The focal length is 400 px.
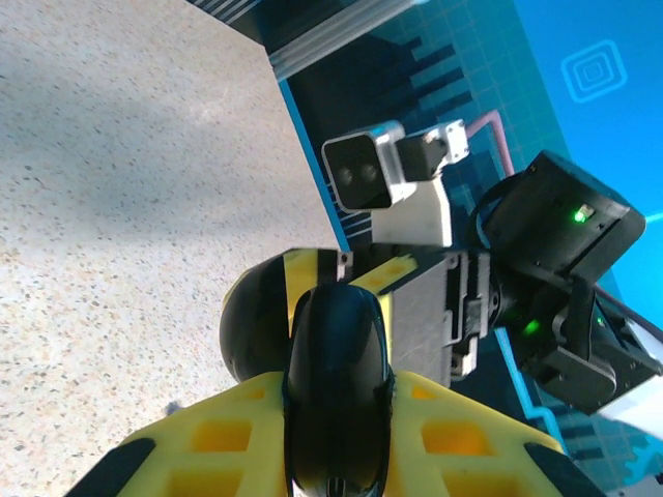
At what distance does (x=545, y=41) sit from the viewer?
639 millimetres

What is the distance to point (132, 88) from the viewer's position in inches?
15.64

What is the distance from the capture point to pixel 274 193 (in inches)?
23.15

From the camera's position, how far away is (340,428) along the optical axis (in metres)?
0.072

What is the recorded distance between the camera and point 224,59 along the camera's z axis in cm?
58.5

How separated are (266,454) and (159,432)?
19 mm

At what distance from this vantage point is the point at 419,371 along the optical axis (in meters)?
0.157

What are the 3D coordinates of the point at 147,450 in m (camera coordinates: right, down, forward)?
(-0.029, 0.032, 0.063)

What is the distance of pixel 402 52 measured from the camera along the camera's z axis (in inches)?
28.37

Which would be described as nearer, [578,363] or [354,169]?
[354,169]

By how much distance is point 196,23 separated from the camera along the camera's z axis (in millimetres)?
548

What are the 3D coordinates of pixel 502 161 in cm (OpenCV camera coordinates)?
(29.3, -14.9, 68.6)

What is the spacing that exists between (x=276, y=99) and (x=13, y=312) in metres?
0.558

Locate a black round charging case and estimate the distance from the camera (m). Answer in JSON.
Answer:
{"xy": [337, 362], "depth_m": 0.073}

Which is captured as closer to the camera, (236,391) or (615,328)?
(236,391)

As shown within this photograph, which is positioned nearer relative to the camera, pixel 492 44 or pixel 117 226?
pixel 117 226

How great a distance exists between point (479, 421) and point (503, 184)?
0.709 feet

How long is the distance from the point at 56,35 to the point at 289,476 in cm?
41.2
